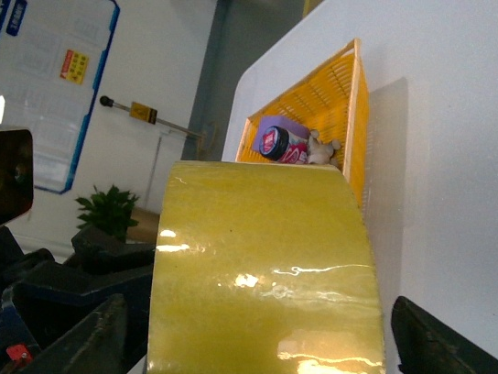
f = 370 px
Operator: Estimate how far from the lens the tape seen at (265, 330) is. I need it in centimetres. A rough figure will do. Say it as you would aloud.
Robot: Eight centimetres.
